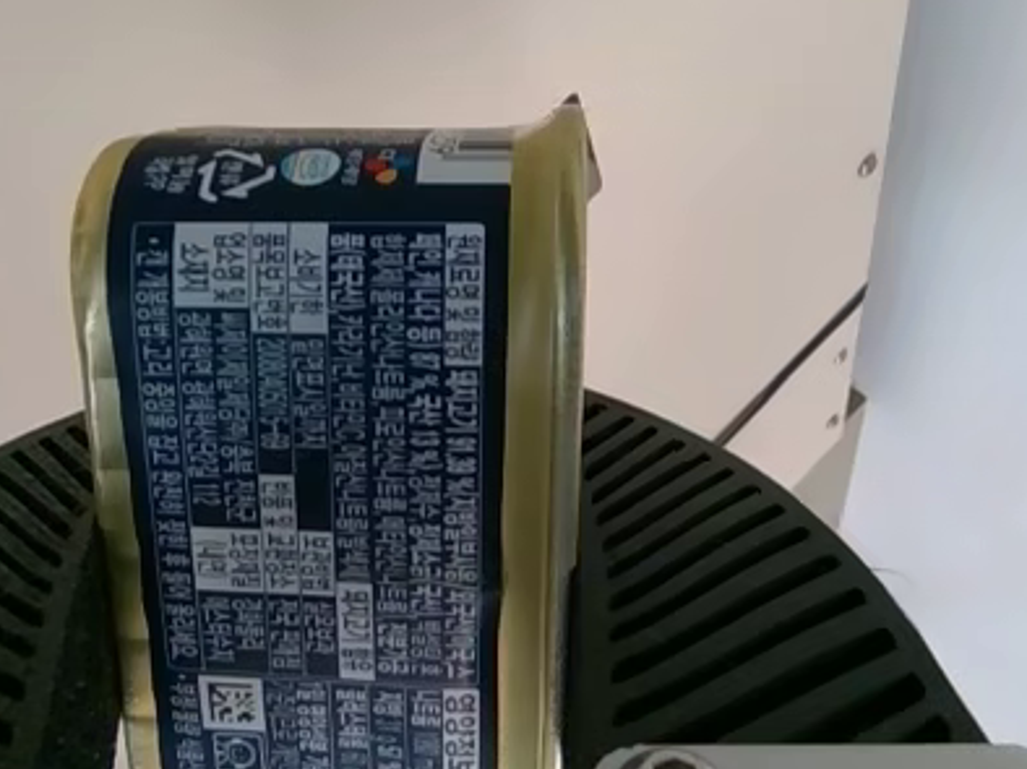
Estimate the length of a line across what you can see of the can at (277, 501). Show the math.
True size ≈ 4.8 cm
Edges: (98, 492), (577, 518)
Size in pixels = √((577 − 98)² + (518 − 492)²) = 480 px
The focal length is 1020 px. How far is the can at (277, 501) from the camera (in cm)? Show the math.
Distance from the camera = focal length × true size / size in pixels = 1020 × 4.8 / 480 = 10.2 cm
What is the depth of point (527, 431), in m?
0.10
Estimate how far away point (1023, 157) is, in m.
0.54
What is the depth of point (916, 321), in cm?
66.0
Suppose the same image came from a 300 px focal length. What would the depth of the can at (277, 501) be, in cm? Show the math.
Distance from the camera = focal length × true size / size in pixels = 300 × 4.8 / 480 = 3.0 cm
